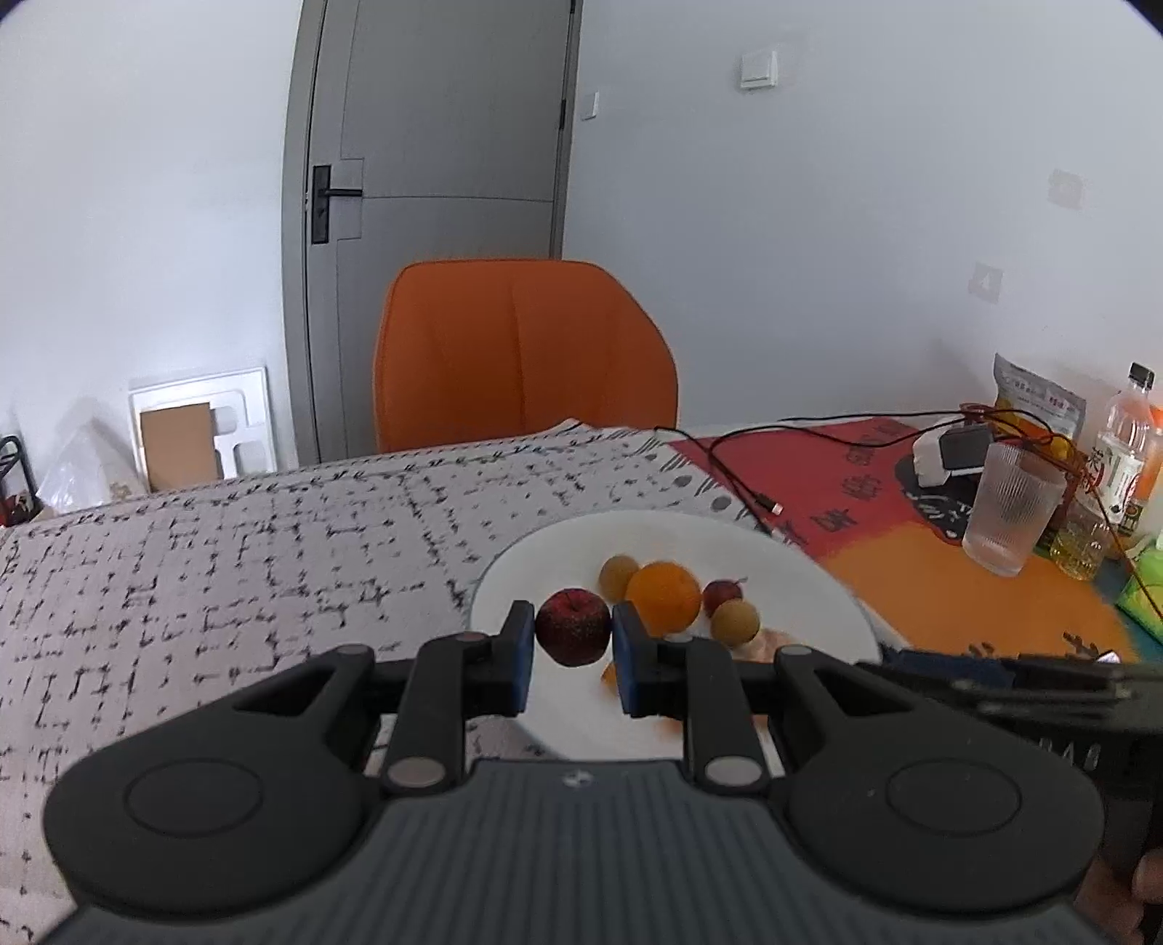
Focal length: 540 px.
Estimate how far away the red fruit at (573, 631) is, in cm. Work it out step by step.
Physical span ≈ 2.0 cm
Opposite edges: (573, 589), (573, 666)
Span in the image = 666 - 589 = 77 px
Distance from the camera = focal length × physical span / span in the image = 540 × 2.0 / 77 = 14.0 cm
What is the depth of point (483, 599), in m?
0.26
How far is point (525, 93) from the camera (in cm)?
136.6
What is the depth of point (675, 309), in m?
1.24
